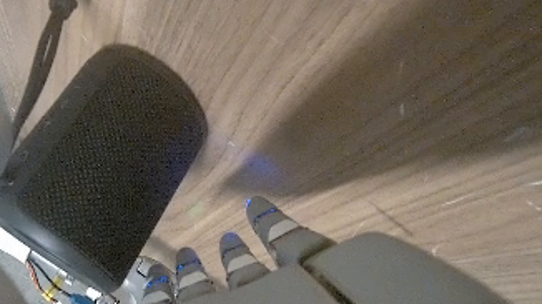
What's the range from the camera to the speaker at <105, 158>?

16.7cm

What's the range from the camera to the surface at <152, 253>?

49.9cm

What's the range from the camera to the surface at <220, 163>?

24.0cm

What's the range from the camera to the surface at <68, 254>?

15.2cm

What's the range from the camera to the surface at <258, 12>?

14.9cm

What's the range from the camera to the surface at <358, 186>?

20.1cm

